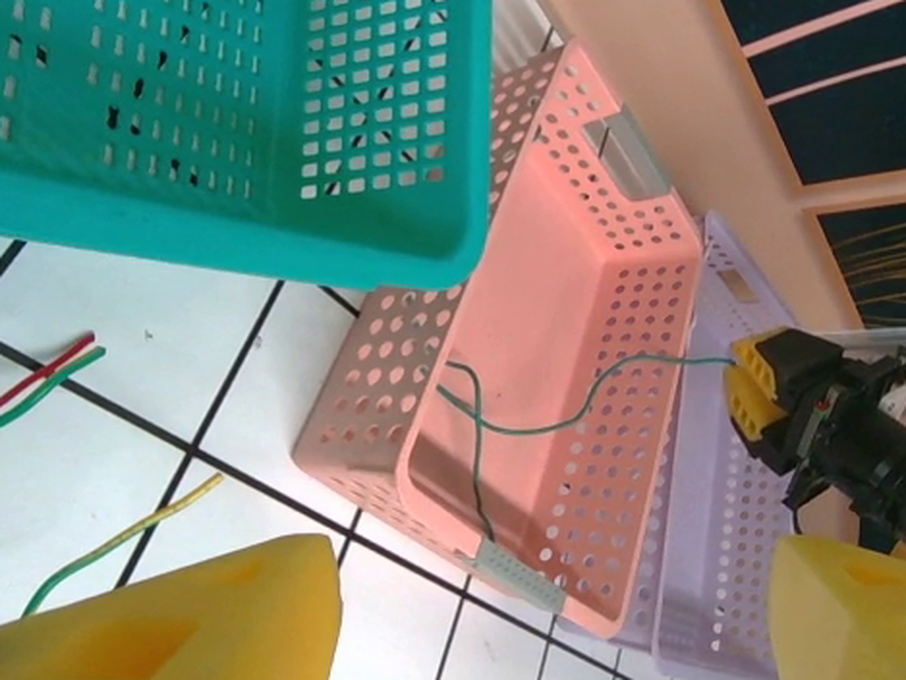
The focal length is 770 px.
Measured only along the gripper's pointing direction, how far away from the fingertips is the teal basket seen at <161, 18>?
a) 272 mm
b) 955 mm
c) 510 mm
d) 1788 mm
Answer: a
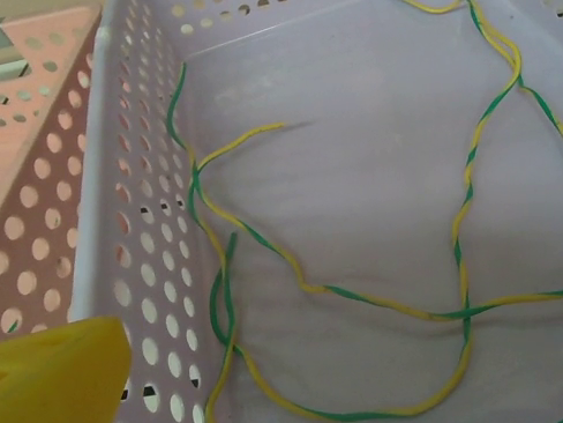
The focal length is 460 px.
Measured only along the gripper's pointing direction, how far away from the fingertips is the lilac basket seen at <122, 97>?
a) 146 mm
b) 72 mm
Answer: a
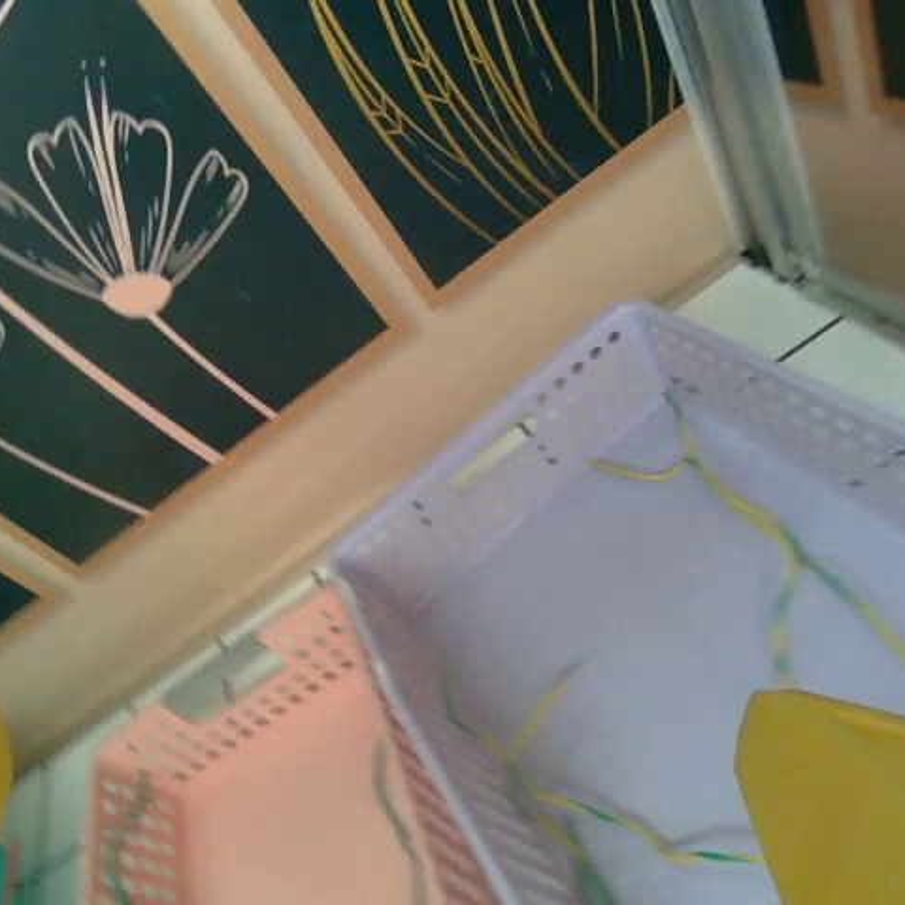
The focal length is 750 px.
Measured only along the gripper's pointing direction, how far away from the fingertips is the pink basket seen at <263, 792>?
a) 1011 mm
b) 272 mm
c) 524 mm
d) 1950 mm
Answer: b
